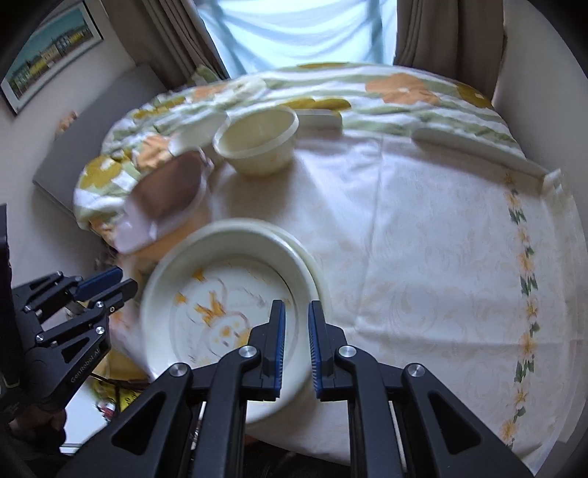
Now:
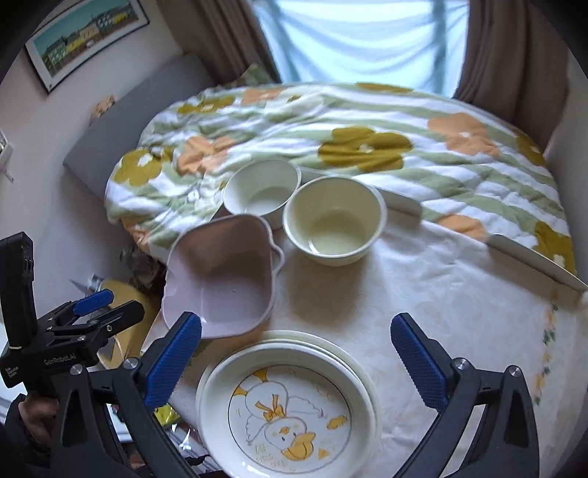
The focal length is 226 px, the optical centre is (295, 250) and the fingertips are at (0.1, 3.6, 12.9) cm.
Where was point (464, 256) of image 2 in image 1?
[390, 150]
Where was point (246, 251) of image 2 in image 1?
[188, 187]
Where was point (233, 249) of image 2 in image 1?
[178, 188]
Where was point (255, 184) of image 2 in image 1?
[197, 136]
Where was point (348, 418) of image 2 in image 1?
[290, 301]
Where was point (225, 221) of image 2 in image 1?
[170, 163]
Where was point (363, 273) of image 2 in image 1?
[291, 177]
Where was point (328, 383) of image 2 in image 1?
[263, 266]
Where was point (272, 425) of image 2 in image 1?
[213, 329]
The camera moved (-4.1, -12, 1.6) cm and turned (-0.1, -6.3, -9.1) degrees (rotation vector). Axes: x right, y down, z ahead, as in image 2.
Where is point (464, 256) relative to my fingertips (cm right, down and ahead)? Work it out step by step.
In image 1: (390, 150)
Lens distortion: too large to triangulate
Depth by eye ≈ 23.5 cm
Right of the camera ≈ 22.1 cm
Down from the camera ≈ 0.8 cm
From the fingertips = (right, down, depth) − fingertips = (22.1, 0.8, 23.5) − (0.1, 3.6, 12.9) = (22.0, -2.8, 10.6) cm
Between the fingers? no
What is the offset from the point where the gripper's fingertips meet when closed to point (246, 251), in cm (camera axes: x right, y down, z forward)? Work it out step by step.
In image 1: (188, 187)
Lens distortion: too large to triangulate
Depth by eye ≈ 30.8 cm
Right of the camera ≈ -6.9 cm
Down from the camera ≈ 0.0 cm
From the fingertips = (right, down, depth) − fingertips = (-6.9, 0.0, 30.8) − (0.1, 3.6, 12.9) = (-7.0, -3.6, 17.9) cm
Between the fingers? no
